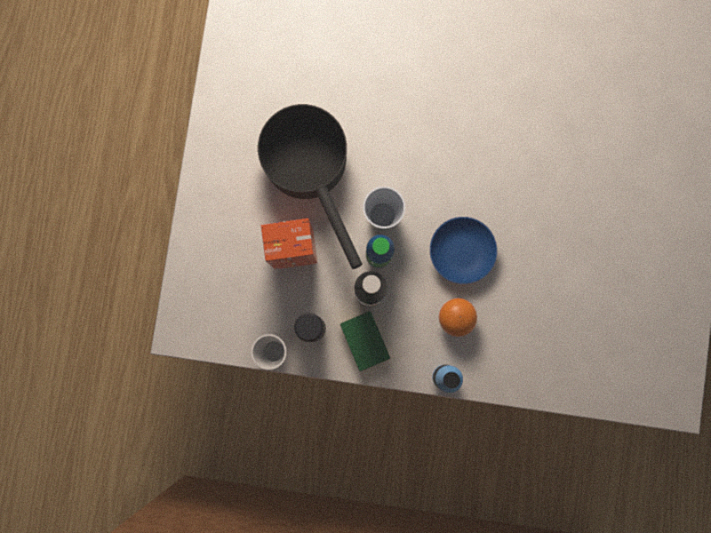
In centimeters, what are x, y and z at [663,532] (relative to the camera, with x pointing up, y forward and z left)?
(-71.1, 226.2, -82.3)

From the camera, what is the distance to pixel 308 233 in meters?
1.50

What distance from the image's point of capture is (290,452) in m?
2.28

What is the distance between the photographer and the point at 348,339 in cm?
163.5

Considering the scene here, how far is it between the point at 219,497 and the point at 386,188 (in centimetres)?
93.2

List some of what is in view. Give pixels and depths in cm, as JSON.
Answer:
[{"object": "cup", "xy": [268, 352], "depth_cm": 165.7}]

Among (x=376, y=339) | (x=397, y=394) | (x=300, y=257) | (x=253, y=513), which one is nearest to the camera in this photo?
(x=300, y=257)

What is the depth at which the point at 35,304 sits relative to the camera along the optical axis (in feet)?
7.61

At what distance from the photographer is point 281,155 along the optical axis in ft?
5.55

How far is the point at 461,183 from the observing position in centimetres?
169.0

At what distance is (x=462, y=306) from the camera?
5.263 feet

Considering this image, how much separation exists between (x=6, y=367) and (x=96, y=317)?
27.6 centimetres

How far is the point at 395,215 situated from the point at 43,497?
1.32m

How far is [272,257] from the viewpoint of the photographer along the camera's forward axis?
150.2 centimetres

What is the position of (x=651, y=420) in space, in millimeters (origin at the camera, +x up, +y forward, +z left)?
(-300, 1648, -575)

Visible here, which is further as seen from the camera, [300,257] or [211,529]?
[211,529]

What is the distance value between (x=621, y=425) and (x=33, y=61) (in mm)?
1913

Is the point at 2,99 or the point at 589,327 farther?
the point at 2,99
